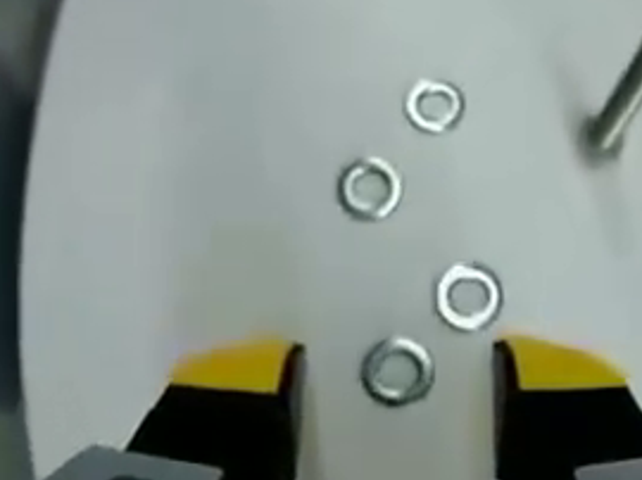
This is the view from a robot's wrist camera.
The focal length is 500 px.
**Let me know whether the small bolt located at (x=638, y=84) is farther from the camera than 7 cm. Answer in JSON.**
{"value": true}

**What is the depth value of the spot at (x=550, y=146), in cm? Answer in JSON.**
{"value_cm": 14.4}

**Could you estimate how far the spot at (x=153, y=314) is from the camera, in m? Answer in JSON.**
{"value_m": 0.151}

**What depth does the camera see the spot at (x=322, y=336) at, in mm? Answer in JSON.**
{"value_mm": 141}

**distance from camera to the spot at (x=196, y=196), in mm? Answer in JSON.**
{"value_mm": 160}

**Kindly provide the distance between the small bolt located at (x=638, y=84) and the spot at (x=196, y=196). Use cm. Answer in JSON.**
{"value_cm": 13.4}

